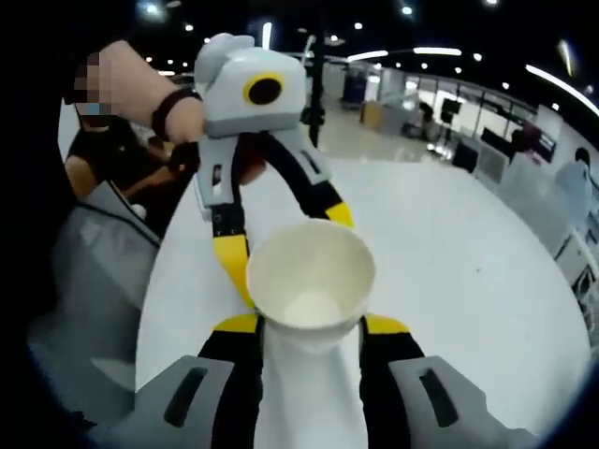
Query: Give an estimate of the distance between the spot at x=176, y=244 and the spot at x=406, y=120. Answer in cm. Number only.
Result: 529.3
Query: Estimate the distance that separates the spot at x=292, y=277 and the spot at x=356, y=70. Answer in cm. Number only.
Result: 601.3
Query: What's the distance to the spot at x=292, y=277 from the camera position in cm? Number only.
Result: 12.9
Query: Depth reading at the spot at x=356, y=70 in cm? Number only.
Result: 408.8
Query: What distance separates the spot at x=364, y=61 from the camera in cm? Number only.
Result: 385.0
Query: closer one? the spot at x=313, y=359 / the spot at x=176, y=244
Result: spot at x=313, y=359
Query: Checking: how far is the spot at x=313, y=359 from the spot at x=388, y=171 in cm? Number only.
Result: 58.5
Query: The spot at x=388, y=171 or the spot at x=406, y=120: which one is farther away from the camera?
Result: spot at x=406, y=120
